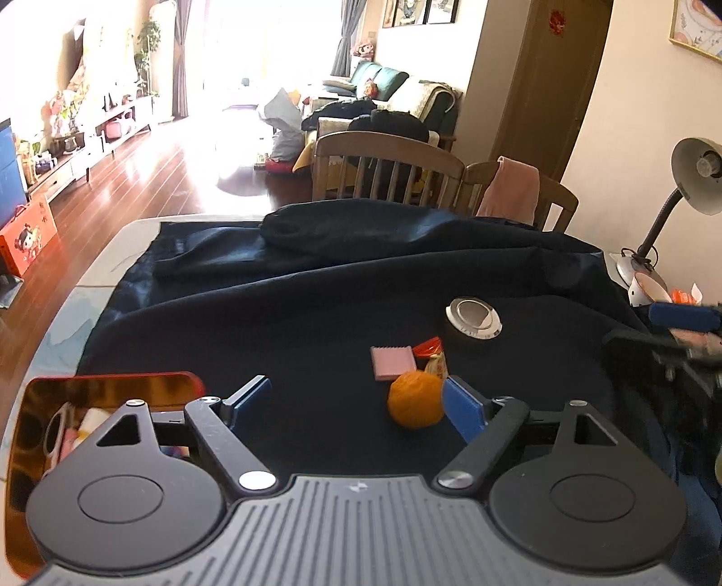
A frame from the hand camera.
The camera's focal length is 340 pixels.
### delta depth the spot at pixel (559, 61) vs the spot at pixel (158, 389)? Reply in plain English.
Something like 1.27 meters.

### What's the camera's distance to the spot at pixel (488, 311)? Reply in plain English.
Depth: 0.40 meters.

### camera to the spot at pixel (151, 99) distance pls
Reply in plain English.
Approximately 2.98 meters.

### distance camera the spot at pixel (110, 107)
Reply in plain English.
It's roughly 2.38 meters from the lens.

### How far is the spot at pixel (371, 103) from where the picture was taken? Reply in plain English.
The camera is 2.00 meters from the spot at pixel (371, 103).

### Please tell me the depth of the spot at pixel (275, 54) as seen from the camera. Reply in plain English.
It's 3.46 meters away.

